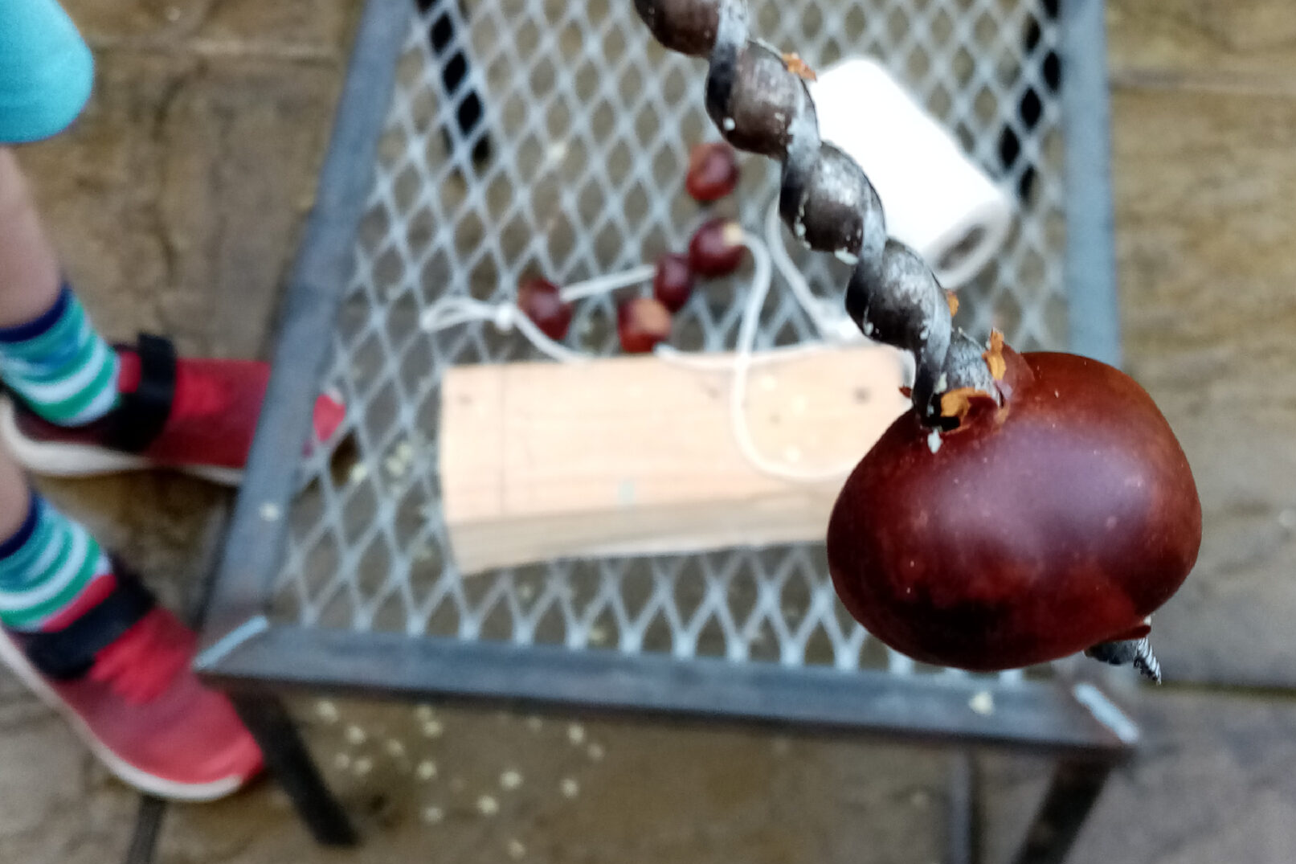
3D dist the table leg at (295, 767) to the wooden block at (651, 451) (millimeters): 199
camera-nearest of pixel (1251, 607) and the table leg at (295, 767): table leg at (295, 767)
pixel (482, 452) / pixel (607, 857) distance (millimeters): 228
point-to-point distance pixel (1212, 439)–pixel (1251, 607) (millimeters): 92
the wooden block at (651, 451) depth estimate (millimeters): 888
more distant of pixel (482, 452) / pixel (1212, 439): pixel (1212, 439)
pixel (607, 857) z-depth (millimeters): 996
